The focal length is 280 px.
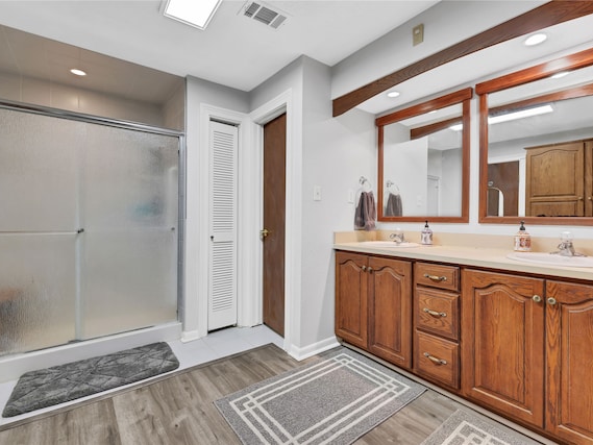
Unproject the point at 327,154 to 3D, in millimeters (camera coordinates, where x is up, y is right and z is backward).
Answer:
(562, 263, -2344)

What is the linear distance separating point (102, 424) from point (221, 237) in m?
1.57

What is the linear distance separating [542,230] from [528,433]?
111 cm

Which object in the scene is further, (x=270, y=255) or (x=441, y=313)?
(x=270, y=255)

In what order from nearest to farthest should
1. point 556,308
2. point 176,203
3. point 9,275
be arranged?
1. point 556,308
2. point 9,275
3. point 176,203

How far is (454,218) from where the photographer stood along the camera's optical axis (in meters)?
2.12

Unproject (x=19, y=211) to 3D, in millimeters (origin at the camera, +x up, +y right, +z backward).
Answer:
(78, -1878, -2013)

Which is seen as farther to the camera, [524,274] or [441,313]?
[441,313]

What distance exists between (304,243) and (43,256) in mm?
1864

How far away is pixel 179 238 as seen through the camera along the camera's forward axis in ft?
8.64

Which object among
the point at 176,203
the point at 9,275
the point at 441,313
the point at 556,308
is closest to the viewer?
the point at 556,308

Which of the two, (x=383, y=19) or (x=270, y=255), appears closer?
(x=383, y=19)

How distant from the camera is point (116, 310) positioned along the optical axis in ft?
7.75

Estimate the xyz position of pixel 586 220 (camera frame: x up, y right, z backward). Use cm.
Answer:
(1, 165, -155)

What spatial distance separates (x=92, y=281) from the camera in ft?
7.40

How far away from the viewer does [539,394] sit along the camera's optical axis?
1.27 m

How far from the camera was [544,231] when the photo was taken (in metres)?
1.69

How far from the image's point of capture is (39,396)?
1.74 meters

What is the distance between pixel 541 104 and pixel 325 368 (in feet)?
7.41

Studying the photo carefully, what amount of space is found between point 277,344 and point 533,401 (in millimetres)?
1740

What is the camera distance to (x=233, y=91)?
2.79 metres

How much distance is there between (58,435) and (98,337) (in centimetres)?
91

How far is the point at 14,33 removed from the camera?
2.00 metres
